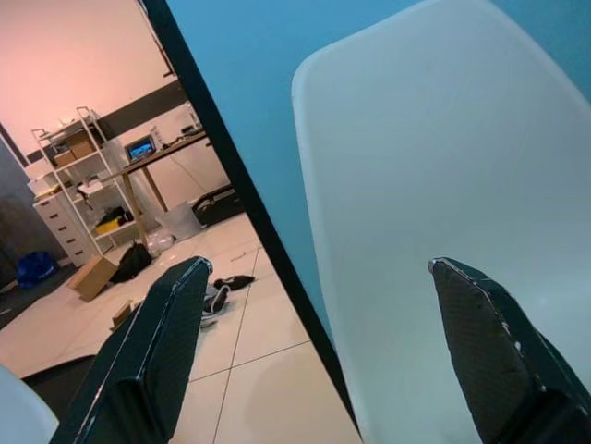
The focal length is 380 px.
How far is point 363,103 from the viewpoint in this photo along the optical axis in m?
0.37

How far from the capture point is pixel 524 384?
68mm

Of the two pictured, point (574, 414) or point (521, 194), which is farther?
point (521, 194)

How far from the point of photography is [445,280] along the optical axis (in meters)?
0.10

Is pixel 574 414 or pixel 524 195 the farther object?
pixel 524 195

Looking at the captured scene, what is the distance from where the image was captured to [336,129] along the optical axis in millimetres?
366

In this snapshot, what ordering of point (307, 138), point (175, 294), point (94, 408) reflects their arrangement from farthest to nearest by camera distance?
point (307, 138) → point (175, 294) → point (94, 408)

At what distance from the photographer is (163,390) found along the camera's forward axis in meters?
0.08

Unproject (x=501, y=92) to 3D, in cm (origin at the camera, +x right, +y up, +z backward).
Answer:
(20.1, 12.6, -37.2)

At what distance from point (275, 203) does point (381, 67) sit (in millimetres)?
180

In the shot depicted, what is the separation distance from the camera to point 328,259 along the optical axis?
362mm

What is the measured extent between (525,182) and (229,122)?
0.32 metres

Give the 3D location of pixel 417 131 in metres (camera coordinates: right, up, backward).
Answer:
(0.118, 0.088, -0.375)

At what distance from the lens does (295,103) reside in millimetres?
368

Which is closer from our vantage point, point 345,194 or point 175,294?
point 175,294

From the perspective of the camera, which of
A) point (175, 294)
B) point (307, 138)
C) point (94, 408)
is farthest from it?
point (307, 138)

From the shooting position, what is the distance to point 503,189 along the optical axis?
390mm

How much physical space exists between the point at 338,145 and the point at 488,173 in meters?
0.16

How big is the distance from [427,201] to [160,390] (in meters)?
0.35

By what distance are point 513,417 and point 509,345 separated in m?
0.01

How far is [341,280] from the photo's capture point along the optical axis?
1.206 feet

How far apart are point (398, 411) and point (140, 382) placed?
0.33m

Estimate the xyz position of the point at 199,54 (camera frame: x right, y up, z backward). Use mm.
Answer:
(-101, 168, -379)
